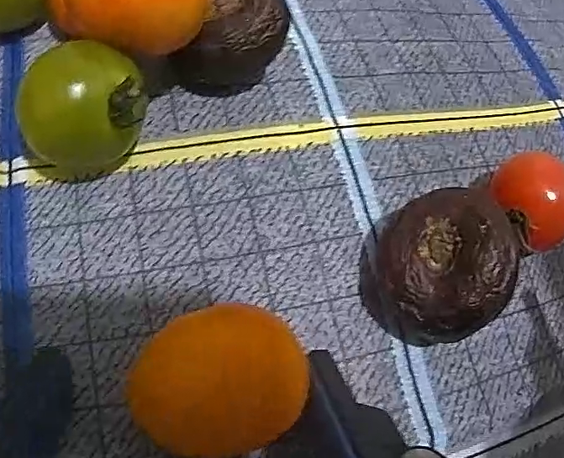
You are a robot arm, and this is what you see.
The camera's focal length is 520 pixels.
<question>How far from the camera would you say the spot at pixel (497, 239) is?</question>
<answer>Roughly 12.6 cm</answer>
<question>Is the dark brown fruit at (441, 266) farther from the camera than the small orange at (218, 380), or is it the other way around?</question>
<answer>The dark brown fruit</answer>
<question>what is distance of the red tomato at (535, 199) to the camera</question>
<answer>Roughly 14.1 cm</answer>
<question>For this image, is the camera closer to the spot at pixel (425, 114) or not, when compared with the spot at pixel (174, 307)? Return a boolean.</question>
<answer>False</answer>
